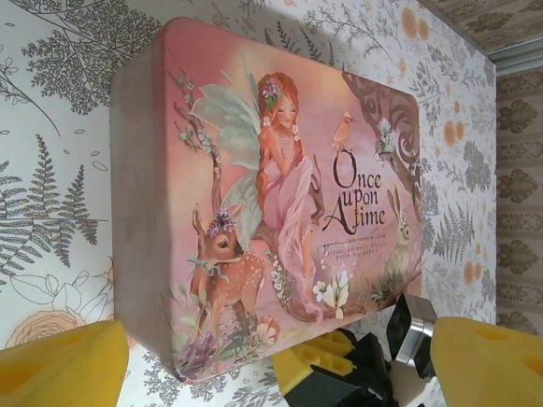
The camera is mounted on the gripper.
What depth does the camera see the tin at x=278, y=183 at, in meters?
around 0.211 m
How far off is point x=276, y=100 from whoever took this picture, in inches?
around 8.3 in
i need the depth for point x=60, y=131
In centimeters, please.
around 21.4 cm
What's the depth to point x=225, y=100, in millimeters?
around 189 mm
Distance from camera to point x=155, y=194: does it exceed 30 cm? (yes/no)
no
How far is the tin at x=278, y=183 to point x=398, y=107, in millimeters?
around 156 mm
